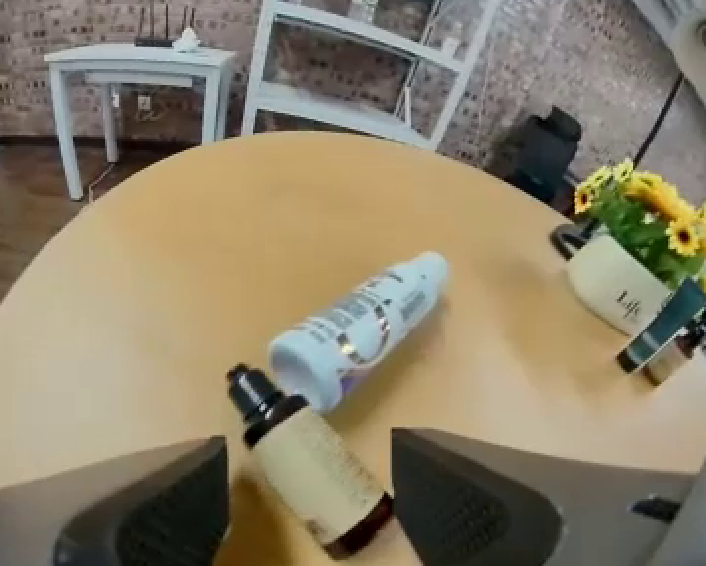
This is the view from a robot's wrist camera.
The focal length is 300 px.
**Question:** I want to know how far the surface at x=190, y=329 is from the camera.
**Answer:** 5.6 inches.

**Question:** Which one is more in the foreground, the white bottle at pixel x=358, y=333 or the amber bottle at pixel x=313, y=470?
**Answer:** The amber bottle.

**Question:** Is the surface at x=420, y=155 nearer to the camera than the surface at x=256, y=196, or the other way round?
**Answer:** The surface at x=256, y=196.

